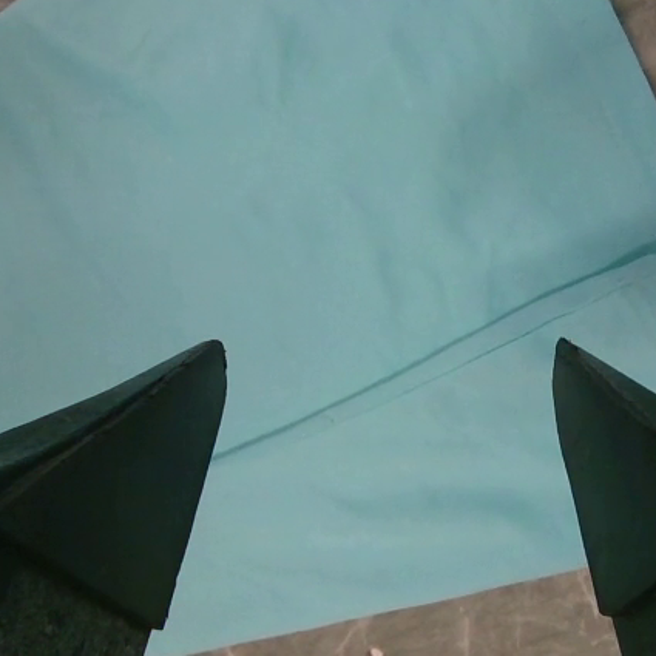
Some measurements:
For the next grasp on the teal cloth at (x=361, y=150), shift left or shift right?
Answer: Left, that's it.
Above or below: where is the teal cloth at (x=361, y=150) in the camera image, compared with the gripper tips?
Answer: In the camera image, the teal cloth at (x=361, y=150) is above the gripper tips.
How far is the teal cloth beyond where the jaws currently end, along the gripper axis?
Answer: Approx. 12.4 cm.
